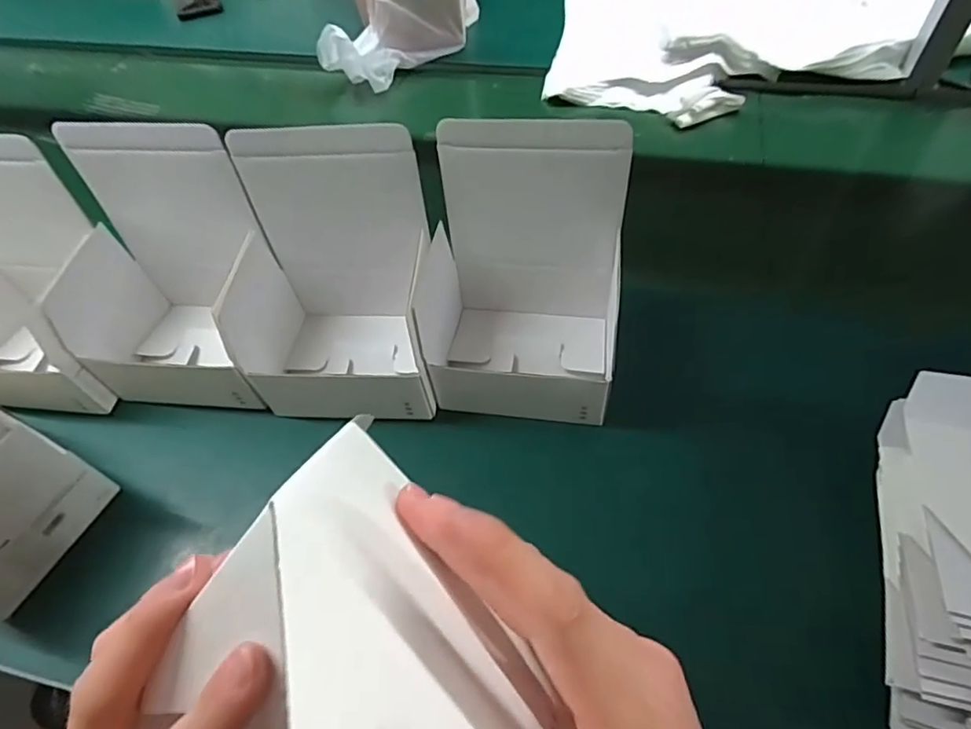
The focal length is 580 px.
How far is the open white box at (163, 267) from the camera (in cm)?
50.2
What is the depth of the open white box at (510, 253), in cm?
45.0
